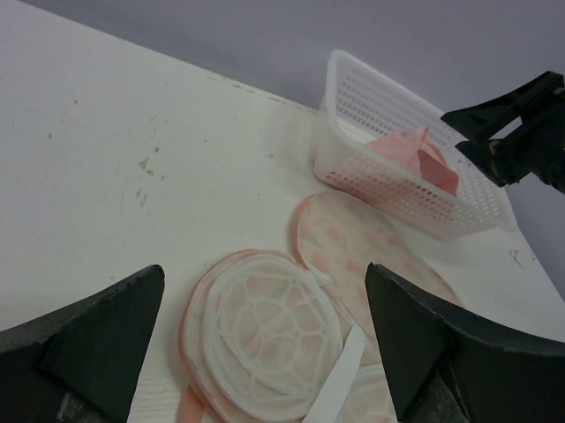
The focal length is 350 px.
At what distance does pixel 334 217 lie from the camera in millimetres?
487

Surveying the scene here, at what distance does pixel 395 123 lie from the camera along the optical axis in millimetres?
663

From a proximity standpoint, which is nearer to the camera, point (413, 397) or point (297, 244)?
point (413, 397)

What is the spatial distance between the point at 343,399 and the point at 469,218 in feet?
1.100

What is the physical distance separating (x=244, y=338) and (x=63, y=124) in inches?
11.67

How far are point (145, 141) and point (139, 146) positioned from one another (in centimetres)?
1.2

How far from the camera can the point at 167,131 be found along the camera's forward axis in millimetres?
432

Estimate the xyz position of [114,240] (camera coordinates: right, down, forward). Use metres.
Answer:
(-0.163, 0.024, 0.320)

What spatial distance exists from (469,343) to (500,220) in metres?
0.513

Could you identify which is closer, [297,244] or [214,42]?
[297,244]

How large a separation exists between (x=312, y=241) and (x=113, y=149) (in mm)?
256

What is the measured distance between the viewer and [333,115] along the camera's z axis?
44.5cm

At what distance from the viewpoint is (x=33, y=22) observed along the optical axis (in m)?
0.431

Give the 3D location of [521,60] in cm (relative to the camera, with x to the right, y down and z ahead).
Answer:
(44.2, -29.2, 64.4)

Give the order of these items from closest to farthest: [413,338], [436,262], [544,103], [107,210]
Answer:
[413,338]
[107,210]
[544,103]
[436,262]

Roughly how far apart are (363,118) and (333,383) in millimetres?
491

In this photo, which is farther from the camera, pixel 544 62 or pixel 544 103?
pixel 544 62

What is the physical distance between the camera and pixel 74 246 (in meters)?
0.300

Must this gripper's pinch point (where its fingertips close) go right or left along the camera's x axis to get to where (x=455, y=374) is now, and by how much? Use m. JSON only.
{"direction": "right", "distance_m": 0.046}

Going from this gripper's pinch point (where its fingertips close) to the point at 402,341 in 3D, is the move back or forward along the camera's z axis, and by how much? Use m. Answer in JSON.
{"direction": "back", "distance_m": 0.040}

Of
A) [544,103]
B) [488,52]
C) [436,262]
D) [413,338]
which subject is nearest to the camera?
[413,338]

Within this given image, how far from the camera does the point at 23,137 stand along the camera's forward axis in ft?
1.101

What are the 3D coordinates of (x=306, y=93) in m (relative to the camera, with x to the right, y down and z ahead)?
(0.035, -0.225, 0.641)

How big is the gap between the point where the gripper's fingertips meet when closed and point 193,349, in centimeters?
16.6

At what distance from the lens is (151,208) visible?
0.359 meters

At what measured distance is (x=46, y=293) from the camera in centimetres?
27.0

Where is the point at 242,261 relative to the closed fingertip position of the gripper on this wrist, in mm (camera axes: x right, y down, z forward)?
(-37, 22, 189)
